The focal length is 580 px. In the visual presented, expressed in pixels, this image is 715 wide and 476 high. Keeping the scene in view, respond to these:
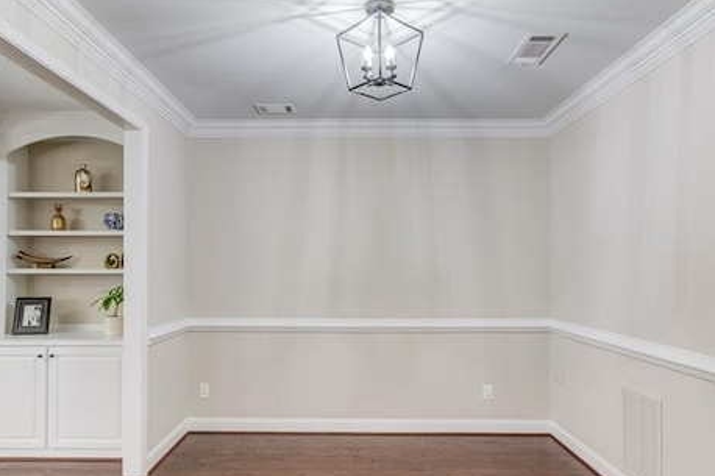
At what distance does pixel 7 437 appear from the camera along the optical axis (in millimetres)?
4005

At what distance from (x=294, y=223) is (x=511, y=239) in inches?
71.3

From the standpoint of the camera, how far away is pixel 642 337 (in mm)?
3290

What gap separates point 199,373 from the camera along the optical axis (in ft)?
15.5

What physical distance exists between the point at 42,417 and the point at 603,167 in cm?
423

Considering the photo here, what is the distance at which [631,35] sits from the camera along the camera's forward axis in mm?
3101

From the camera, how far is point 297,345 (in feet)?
15.5

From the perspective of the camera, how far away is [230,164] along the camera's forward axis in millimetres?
4832

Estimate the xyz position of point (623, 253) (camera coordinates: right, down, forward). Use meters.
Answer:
(1.62, 0.10, 3.53)

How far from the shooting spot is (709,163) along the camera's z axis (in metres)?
2.71

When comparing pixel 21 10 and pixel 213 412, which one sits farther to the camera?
pixel 213 412

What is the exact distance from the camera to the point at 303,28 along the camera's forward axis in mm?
3001

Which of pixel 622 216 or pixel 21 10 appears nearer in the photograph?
pixel 21 10

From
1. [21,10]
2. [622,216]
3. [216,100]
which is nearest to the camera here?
[21,10]

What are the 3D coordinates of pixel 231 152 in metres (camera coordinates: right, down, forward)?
(-1.05, -0.71, 4.83)

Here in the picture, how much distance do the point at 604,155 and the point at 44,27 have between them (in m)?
3.28

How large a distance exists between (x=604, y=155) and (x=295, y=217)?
2.37m

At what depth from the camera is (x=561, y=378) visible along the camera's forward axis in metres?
4.52

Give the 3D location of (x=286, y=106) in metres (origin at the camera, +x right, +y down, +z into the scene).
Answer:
(-0.53, -0.97, 4.34)

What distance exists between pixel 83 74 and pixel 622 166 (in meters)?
3.10

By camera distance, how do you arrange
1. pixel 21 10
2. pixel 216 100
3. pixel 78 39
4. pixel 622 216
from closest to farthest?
1. pixel 21 10
2. pixel 78 39
3. pixel 622 216
4. pixel 216 100

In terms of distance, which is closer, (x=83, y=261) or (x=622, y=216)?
(x=622, y=216)

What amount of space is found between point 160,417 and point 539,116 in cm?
369
